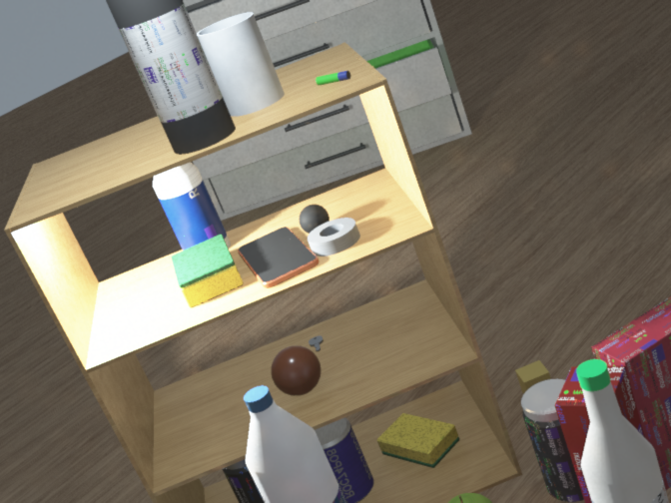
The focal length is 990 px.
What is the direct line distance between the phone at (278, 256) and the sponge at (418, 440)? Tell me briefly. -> Around 0.37m, point to point.
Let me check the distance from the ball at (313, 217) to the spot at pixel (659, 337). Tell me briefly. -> Best guess: 0.45m.
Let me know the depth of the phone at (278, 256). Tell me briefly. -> 1.24m.
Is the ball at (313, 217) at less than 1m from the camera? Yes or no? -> No.
